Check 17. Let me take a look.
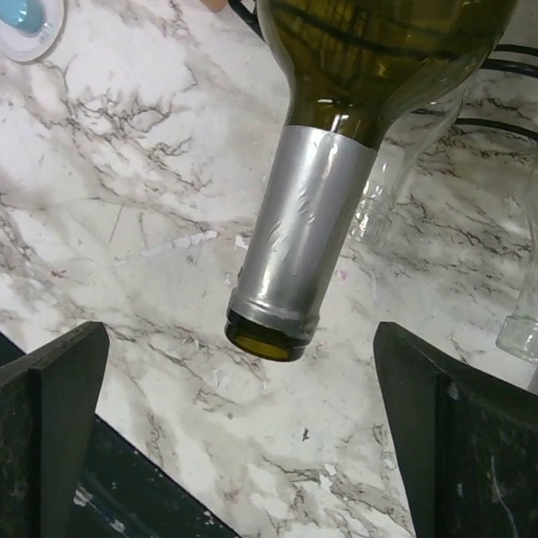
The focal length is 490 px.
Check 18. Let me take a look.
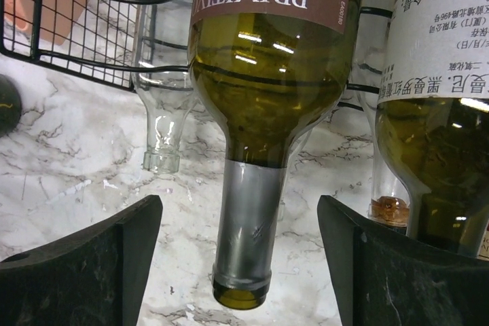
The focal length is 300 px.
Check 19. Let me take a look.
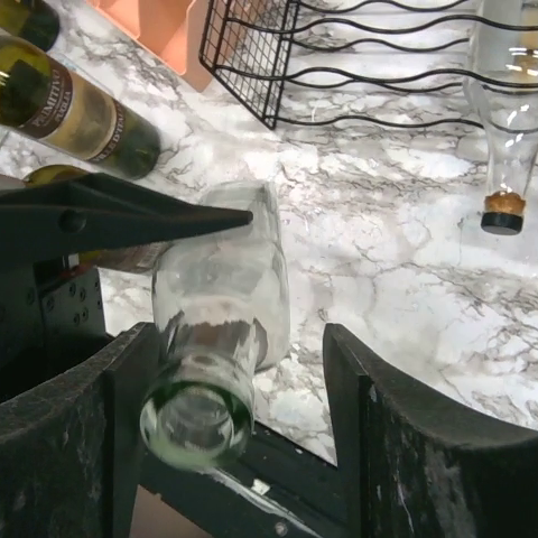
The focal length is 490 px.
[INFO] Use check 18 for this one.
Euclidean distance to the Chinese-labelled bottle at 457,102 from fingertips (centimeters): 10
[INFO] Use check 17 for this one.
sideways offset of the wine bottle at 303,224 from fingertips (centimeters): 2 to the right
